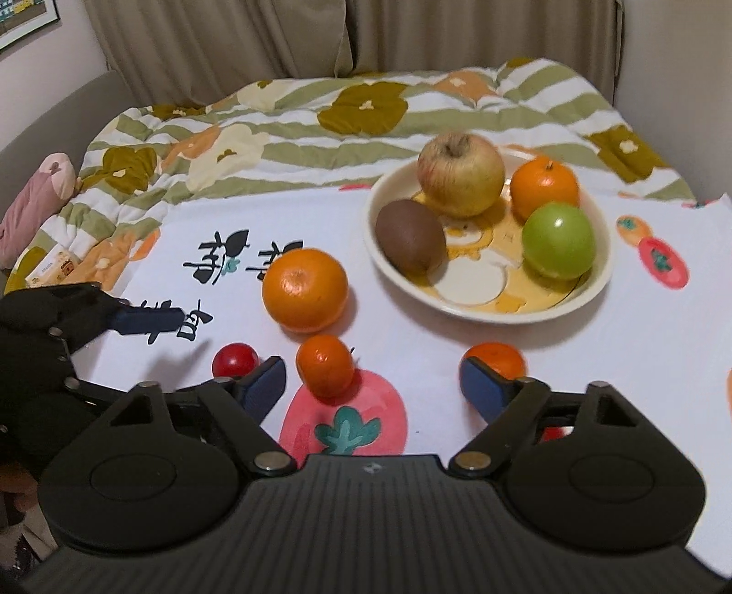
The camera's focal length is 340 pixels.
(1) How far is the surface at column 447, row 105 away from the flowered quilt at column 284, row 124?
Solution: 45.0 centimetres
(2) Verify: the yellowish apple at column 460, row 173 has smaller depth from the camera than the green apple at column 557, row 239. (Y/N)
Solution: N
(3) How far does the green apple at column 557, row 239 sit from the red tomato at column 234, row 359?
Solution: 22.3 centimetres
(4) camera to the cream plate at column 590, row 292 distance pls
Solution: 18.3 centimetres
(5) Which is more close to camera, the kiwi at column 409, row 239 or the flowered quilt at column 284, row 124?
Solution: The kiwi
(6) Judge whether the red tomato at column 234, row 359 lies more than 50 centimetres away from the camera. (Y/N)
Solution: N
